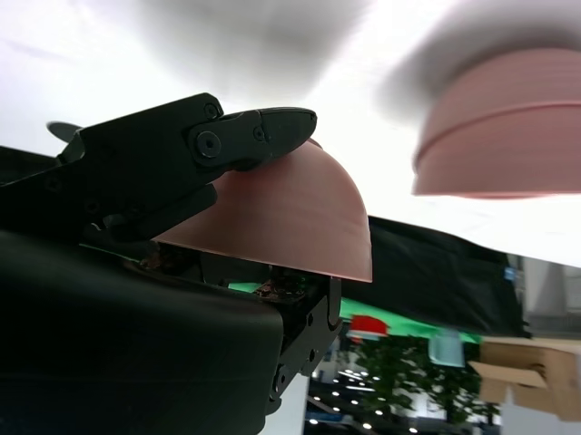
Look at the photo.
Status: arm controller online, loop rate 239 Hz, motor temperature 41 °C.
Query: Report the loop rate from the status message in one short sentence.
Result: The loop rate is 239 Hz.
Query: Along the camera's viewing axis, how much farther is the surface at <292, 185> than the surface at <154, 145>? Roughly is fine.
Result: About 5 centimeters
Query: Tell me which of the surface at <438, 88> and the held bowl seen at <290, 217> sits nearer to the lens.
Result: The held bowl seen at <290, 217>
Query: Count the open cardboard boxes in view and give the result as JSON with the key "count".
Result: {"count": 1}
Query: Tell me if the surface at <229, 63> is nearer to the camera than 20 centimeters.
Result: Nope
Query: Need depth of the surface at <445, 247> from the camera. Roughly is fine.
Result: About 94 centimeters
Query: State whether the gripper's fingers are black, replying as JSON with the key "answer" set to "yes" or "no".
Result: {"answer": "yes"}
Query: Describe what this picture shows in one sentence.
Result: A black gripper holds a pink bowl near a white surface where more pink bowlware sits, with a cardboard box and greenery in the blurry background.
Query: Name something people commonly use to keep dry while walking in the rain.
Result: An umbrella
